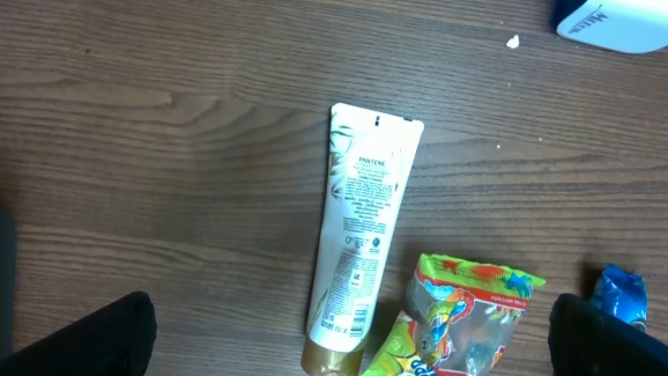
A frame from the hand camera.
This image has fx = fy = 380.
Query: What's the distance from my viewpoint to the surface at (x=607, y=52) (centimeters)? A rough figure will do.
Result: 31 cm.
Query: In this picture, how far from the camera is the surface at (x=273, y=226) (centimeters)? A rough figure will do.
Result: 32 cm.
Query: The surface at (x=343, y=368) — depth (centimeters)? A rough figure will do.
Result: 28 cm.
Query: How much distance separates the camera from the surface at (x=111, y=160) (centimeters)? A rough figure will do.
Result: 31 cm.
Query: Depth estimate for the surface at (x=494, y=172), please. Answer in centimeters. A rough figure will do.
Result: 32 cm.
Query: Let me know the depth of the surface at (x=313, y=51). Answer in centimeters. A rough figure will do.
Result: 31 cm.
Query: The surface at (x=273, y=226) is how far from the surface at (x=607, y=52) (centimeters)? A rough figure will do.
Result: 33 cm.
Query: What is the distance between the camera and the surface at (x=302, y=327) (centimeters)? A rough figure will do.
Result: 33 cm.
